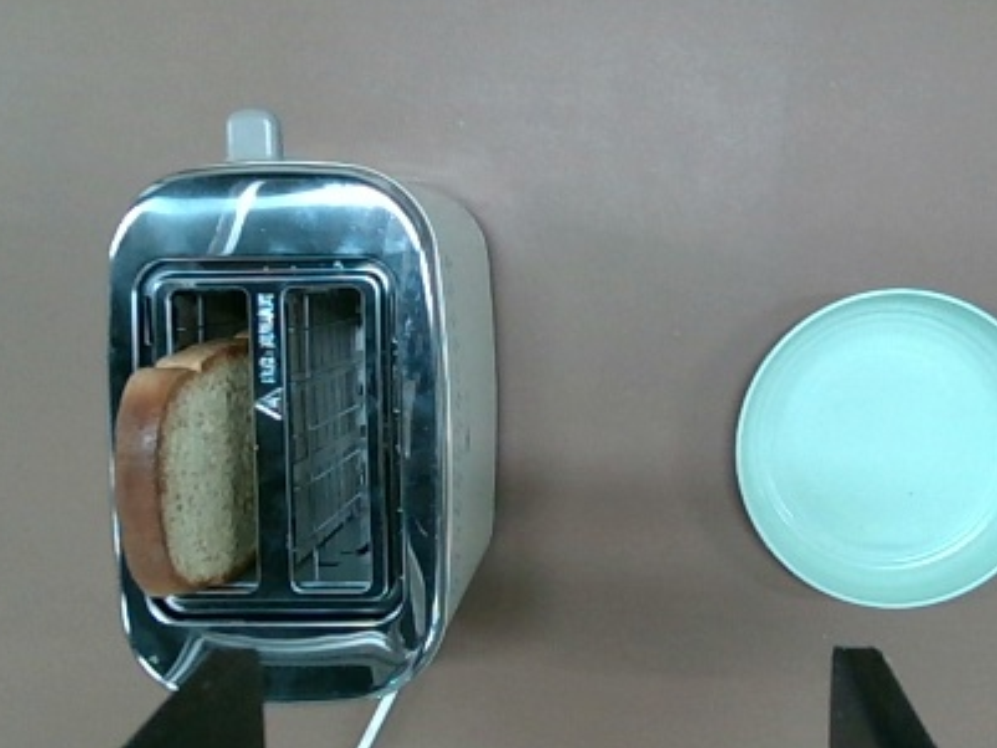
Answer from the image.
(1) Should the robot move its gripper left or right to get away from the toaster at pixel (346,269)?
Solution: Right
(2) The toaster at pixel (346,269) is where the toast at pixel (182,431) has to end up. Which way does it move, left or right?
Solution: Right
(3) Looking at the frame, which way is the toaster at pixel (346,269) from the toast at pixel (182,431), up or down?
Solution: Up
